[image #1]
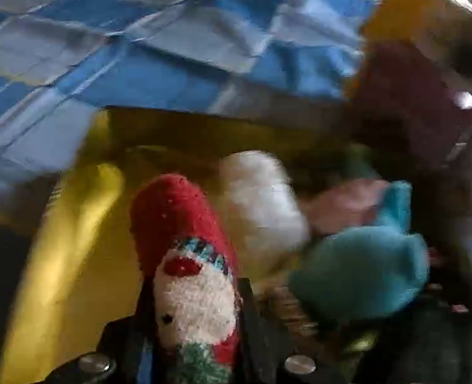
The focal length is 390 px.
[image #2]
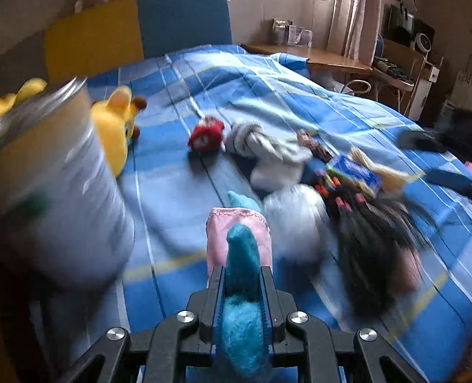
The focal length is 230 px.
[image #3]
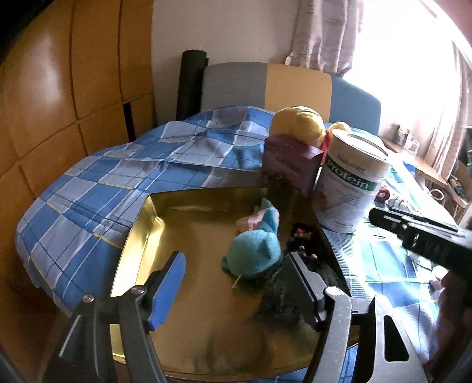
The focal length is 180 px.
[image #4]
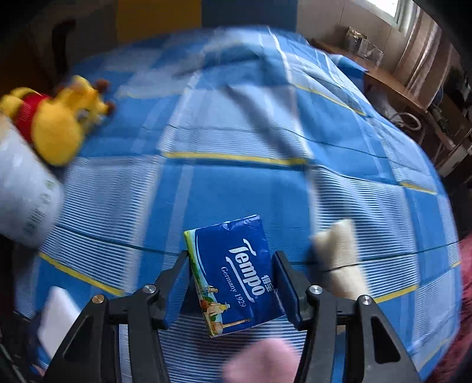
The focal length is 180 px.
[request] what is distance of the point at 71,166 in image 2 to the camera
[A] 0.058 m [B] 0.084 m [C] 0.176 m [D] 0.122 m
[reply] [D] 0.122 m
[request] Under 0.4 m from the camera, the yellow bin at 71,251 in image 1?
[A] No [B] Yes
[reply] [B] Yes
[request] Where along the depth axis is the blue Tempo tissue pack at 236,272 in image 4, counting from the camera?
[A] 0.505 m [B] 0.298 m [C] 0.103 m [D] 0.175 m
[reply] [C] 0.103 m
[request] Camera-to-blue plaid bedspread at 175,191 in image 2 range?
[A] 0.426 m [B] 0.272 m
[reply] [B] 0.272 m
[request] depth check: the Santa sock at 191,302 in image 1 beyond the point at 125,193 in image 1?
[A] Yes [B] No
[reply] [B] No
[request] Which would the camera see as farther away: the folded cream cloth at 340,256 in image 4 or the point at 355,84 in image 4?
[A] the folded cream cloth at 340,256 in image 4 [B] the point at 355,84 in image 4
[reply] [B] the point at 355,84 in image 4
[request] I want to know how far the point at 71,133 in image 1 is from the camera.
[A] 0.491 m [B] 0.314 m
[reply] [B] 0.314 m
